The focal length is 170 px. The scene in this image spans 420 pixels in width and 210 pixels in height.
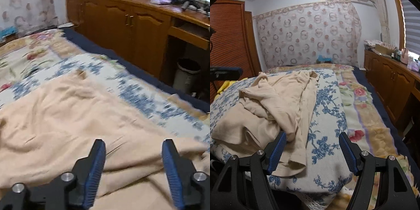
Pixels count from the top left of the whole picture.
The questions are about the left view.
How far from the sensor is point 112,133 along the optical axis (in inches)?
10.49

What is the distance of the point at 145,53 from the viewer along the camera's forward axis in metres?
1.40

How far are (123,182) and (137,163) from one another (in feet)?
0.11

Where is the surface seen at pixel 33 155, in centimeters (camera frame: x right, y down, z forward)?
(-11.6, 8.0, 24.8)

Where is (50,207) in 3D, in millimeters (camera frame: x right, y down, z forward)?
(-24, 41, 58)

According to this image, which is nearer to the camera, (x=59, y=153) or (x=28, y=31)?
(x=59, y=153)

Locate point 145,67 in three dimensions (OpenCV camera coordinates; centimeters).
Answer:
(35.8, -33.9, 149.0)

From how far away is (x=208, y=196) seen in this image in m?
0.05

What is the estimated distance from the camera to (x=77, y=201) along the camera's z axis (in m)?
0.06

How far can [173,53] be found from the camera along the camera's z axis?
1.32m

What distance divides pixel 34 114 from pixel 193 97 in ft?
2.32

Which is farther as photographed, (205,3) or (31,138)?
(205,3)

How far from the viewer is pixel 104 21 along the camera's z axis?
158.5cm

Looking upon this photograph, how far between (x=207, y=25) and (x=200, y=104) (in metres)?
0.59

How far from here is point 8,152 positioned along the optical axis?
0.25 m

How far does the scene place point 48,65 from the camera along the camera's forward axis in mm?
952

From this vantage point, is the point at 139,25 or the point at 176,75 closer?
the point at 139,25

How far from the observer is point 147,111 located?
32.0 centimetres

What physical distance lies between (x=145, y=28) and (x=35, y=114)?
123.3 centimetres

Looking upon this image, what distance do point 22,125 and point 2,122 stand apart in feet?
0.15

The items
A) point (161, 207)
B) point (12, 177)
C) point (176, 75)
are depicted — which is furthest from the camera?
point (176, 75)

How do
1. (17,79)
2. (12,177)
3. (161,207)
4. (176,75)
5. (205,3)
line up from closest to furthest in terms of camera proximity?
1. (161,207)
2. (12,177)
3. (17,79)
4. (205,3)
5. (176,75)

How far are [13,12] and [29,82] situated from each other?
1.76m
